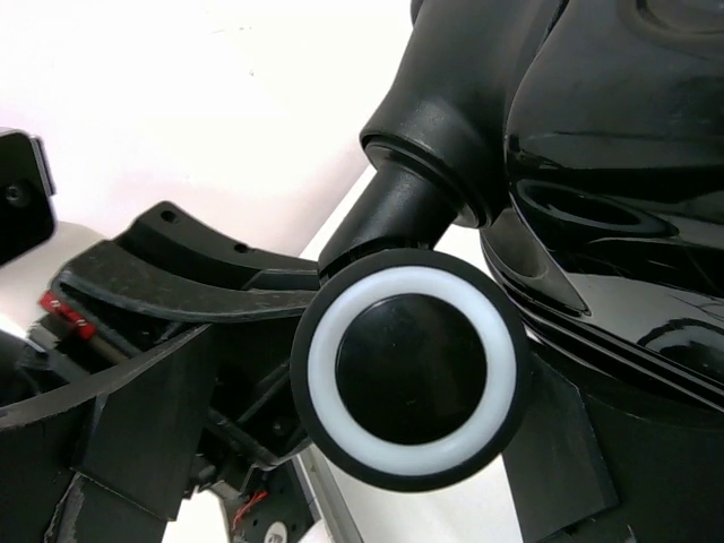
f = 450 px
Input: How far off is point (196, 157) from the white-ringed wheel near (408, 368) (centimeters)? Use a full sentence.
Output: A straight line from the white-ringed wheel near (408, 368) to point (196, 157) would be 56.8 centimeters long.
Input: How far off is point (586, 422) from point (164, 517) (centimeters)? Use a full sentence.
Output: A straight line from point (164, 517) to point (586, 422) would be 10.0 centimeters long.
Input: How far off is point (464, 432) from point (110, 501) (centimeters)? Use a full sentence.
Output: A straight line from point (110, 501) to point (464, 432) would be 7.3 centimeters long.
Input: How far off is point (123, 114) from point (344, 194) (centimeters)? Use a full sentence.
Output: A straight line from point (344, 194) to point (123, 114) would be 30.8 centimeters long.
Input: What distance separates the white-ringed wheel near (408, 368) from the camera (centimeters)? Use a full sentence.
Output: From the viewpoint of this photo, the white-ringed wheel near (408, 368) is 10.0 centimeters away.
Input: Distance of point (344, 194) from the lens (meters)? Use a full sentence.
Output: From where the picture was taken, point (344, 194) is about 0.683 meters away.
